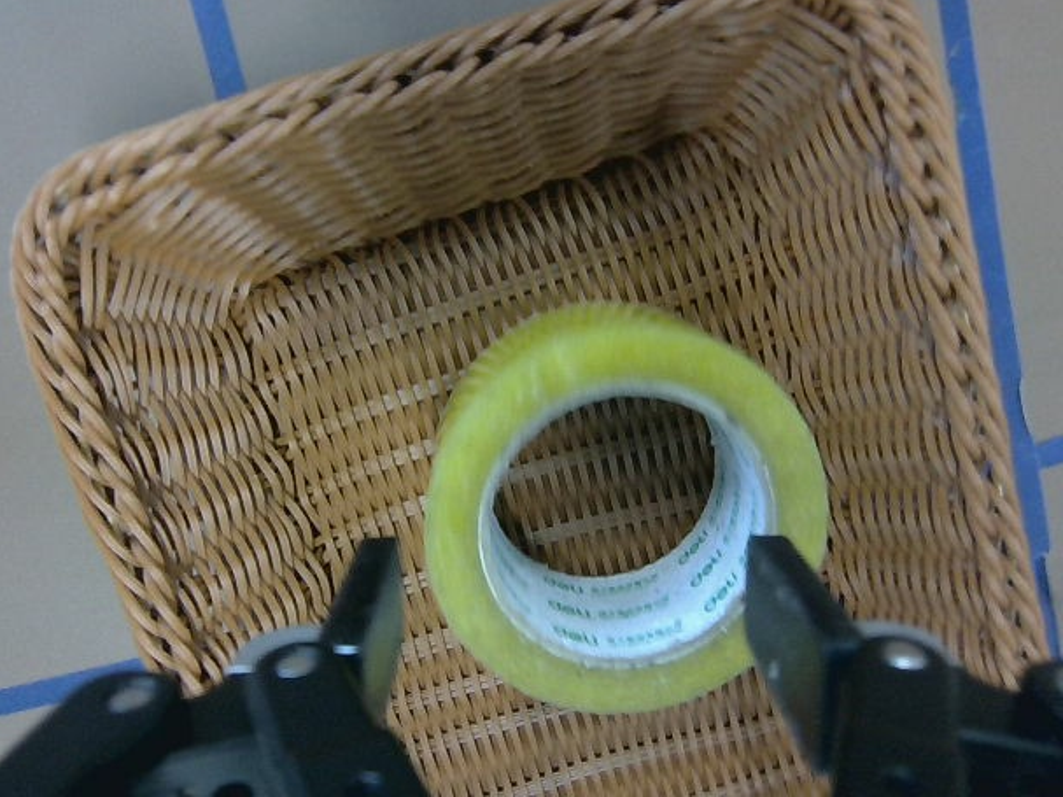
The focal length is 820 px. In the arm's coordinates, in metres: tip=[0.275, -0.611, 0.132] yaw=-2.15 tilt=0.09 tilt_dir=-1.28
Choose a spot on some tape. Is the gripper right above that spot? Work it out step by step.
Tape: pixel (640, 640)
Spot straight below the gripper: (537, 438)
Offset right in the picture ≈ 0.028 m
Offset up in the picture ≈ -0.051 m
Picture right, in the arm's axes = (cos(yaw), sin(yaw)) = (cos(-2.15), sin(-2.15)) = (-0.547, -0.837)
Picture up, in the arm's axes = (-sin(yaw), cos(yaw)) = (0.837, -0.547)
Move = offset right × picture right + offset up × picture up = 0.028 × (-0.547, -0.837) + (-0.051) × (0.837, -0.547) = (-0.058, 0.004) m
Target = tip + move = (0.275, -0.611) + (-0.058, 0.004) = (0.217, -0.607) m
Length of the move = √((-0.058)² + 0.004²) = 0.058 m
Lined up (within 0.02 m)? 0.058 ≥ 0.02, so no
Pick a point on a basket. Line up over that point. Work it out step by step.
Basket: pixel (263, 281)
Spot straight below the gripper: (537, 438)
Offset right in the picture ≈ -0.089 m
Offset up in the picture ≈ 0.055 m
Picture right, in the arm's axes = (cos(yaw), sin(yaw)) = (cos(-2.15), sin(-2.15)) = (-0.547, -0.837)
Picture up, in the arm's axes = (-sin(yaw), cos(yaw)) = (0.837, -0.547)
Move = offset right × picture right + offset up × picture up = -0.089 × (-0.547, -0.837) + 0.055 × (0.837, -0.547) = (0.095, 0.044) m
Target = tip + move = (0.275, -0.611) + (0.095, 0.044) = (0.370, -0.567) m
Length of the move = √(0.095² + 0.044²) = 0.105 m
Lined up before moving (within 0.02 m)? 0.105 ≥ 0.02, so no
